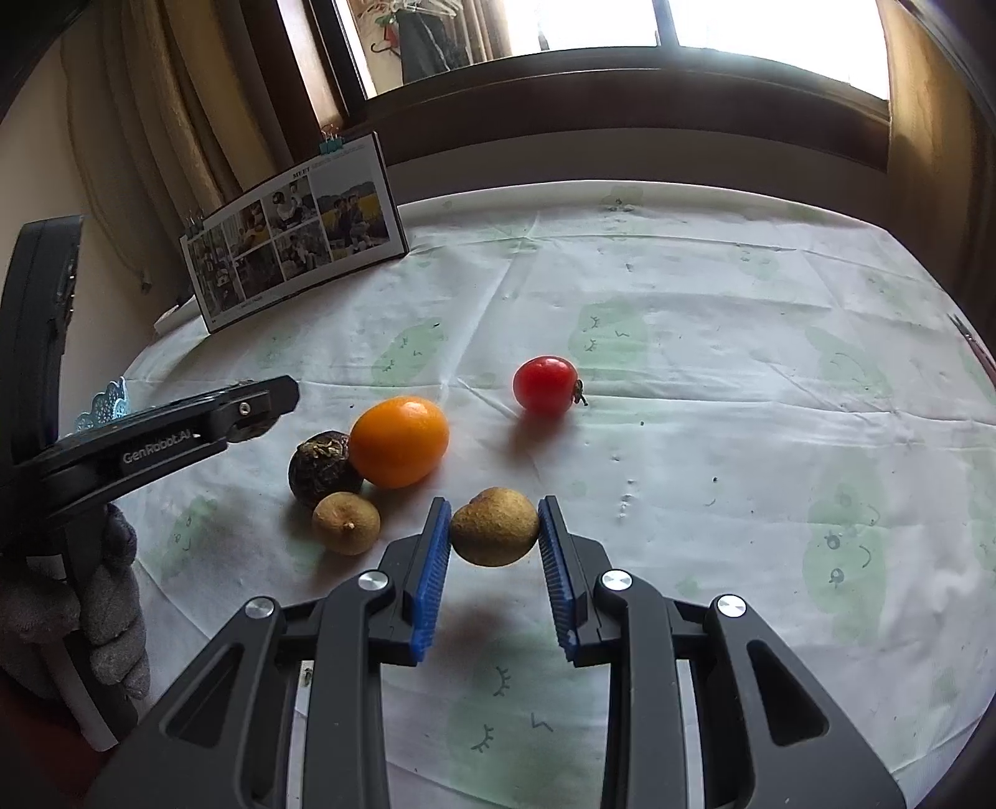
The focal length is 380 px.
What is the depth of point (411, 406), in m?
0.16
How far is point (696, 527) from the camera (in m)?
0.12
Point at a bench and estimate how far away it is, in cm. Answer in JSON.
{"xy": [716, 436], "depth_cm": 14.6}
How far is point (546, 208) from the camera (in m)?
0.36
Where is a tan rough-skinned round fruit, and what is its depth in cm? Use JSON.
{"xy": [495, 526], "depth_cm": 10.7}
